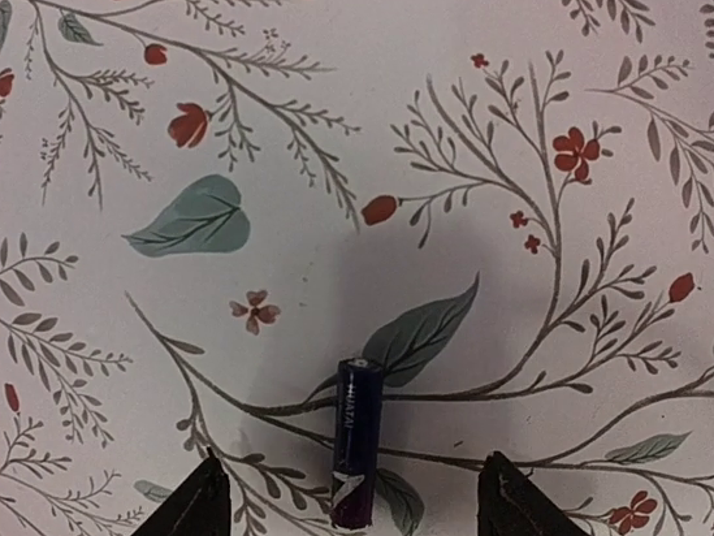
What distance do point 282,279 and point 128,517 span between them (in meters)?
0.091

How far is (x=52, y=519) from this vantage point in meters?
0.111

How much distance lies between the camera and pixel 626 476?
0.101 metres

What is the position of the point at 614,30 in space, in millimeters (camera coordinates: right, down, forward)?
(71, -64, 95)

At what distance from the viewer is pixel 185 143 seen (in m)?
0.102

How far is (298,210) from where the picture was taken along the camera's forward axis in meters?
0.102

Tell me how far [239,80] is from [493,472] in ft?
0.359

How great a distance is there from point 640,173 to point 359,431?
94 mm

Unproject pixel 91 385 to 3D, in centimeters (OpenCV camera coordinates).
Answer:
(-7.4, 3.4, 10.7)

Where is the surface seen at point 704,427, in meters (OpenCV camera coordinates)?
(0.104, 0.049, 0.099)

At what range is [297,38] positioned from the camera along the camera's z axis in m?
0.099

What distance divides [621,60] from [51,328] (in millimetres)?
176

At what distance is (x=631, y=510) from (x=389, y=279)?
0.336 ft

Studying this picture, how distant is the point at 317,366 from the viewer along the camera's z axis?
4.07 inches

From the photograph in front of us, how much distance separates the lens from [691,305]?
9.8cm

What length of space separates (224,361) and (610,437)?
0.104 metres

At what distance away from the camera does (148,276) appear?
0.342ft

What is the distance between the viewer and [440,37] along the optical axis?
0.321 ft
